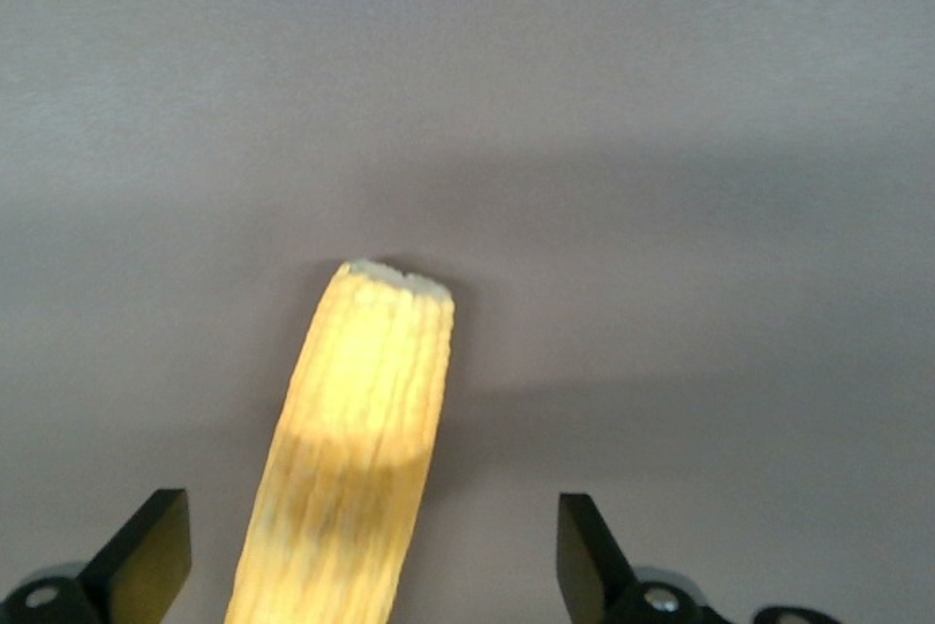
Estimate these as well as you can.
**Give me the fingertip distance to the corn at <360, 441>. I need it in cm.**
~1.8 centimetres

